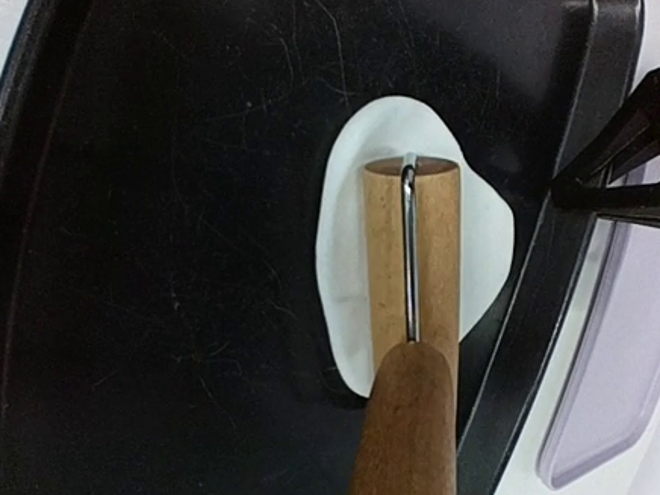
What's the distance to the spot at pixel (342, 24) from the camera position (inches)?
5.8 in

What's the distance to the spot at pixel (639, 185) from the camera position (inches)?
7.7 in

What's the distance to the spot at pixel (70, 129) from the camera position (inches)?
4.5 in

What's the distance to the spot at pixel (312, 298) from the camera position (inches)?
6.7 in

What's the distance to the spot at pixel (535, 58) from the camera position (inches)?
8.0 in

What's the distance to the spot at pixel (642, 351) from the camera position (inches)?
15.0 in

